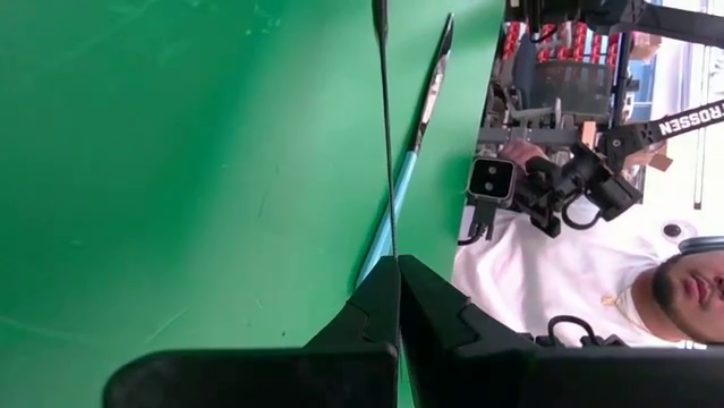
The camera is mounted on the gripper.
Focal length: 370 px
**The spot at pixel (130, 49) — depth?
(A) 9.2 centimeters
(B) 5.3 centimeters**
(A) 9.2 centimeters

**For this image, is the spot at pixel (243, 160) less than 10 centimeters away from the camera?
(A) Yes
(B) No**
(B) No

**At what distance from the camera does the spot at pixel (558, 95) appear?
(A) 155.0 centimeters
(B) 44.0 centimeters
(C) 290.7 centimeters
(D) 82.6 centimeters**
(C) 290.7 centimeters

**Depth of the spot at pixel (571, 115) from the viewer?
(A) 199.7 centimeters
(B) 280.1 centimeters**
(B) 280.1 centimeters

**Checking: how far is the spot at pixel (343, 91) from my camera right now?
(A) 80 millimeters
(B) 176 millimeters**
(B) 176 millimeters

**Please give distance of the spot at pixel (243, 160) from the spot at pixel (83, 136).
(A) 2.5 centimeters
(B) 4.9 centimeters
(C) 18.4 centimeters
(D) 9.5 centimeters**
(B) 4.9 centimeters

